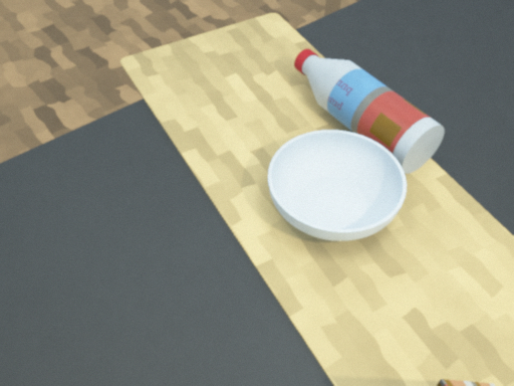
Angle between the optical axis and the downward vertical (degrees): 41
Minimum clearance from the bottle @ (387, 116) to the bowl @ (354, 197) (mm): 8
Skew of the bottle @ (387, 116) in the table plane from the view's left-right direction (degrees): 53
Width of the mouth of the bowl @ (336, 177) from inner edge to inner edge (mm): 132
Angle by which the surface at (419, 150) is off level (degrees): 90
